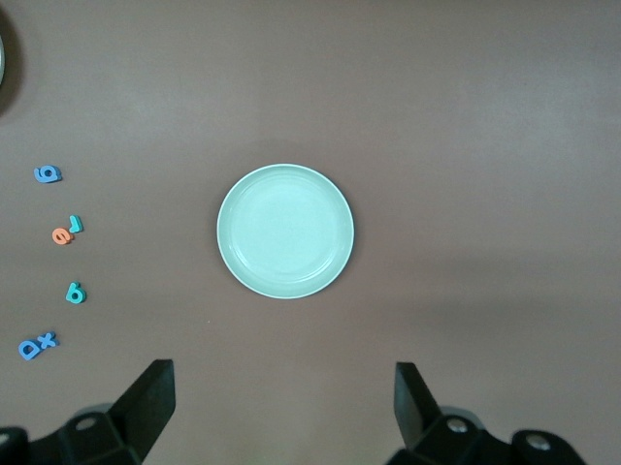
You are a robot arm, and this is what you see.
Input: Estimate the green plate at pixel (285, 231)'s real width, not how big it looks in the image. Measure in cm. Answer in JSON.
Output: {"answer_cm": 20.0}
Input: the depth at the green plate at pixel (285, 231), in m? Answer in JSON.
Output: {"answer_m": 0.565}
